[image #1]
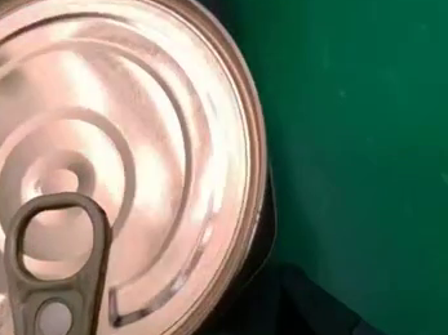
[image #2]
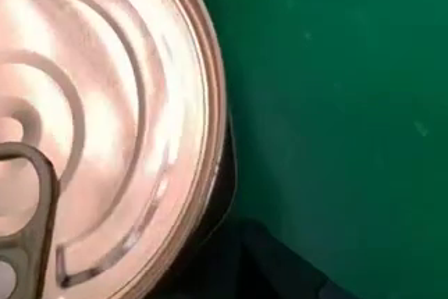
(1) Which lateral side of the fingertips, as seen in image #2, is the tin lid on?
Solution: left
